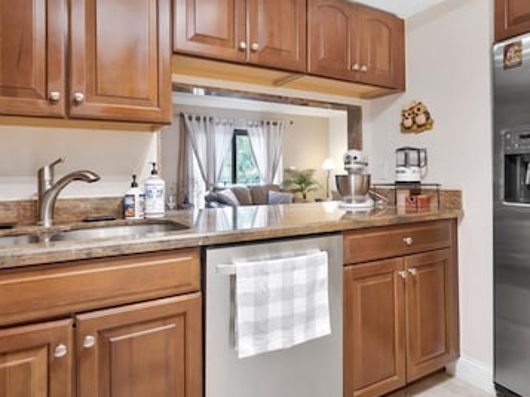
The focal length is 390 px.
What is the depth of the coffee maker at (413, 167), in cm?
235.9
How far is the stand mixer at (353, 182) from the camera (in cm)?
222.1
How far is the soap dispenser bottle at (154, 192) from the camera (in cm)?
185.9
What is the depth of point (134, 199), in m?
1.818
